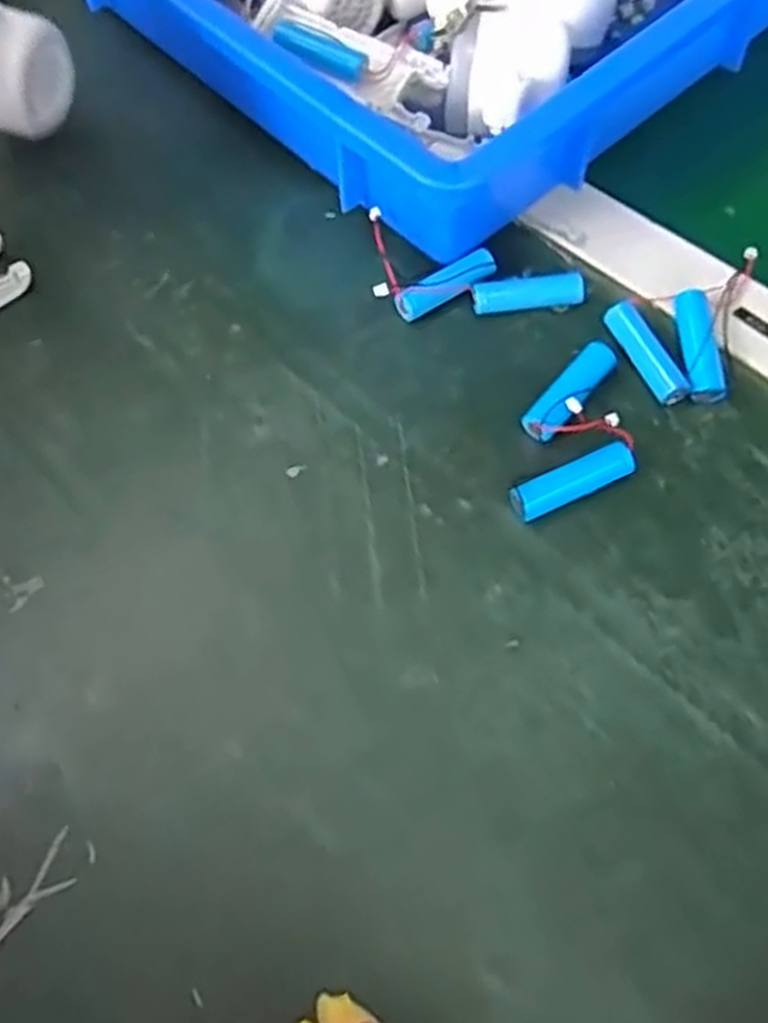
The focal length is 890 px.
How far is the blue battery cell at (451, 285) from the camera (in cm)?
41.6
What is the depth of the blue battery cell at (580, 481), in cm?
36.1
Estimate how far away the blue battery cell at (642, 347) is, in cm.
39.2
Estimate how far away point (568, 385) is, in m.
0.377
